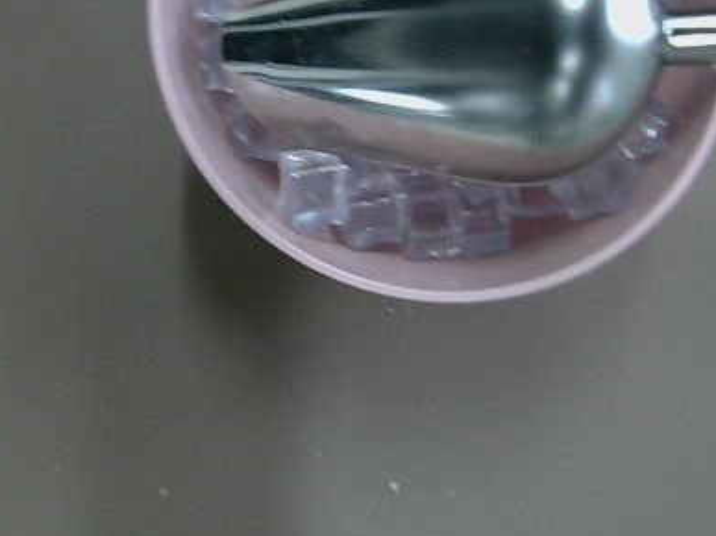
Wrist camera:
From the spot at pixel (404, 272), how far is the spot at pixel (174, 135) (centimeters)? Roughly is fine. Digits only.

13

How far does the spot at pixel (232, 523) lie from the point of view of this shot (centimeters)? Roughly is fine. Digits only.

37

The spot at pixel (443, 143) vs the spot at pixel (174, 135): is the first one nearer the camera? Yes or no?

Yes.

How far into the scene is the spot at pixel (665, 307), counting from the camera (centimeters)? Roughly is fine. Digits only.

37

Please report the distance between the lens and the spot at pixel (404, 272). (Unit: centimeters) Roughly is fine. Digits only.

30

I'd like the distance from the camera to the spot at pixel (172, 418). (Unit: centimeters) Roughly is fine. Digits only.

37

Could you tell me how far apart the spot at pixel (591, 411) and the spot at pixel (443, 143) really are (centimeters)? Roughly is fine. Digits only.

15

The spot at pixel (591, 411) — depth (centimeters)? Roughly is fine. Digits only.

37

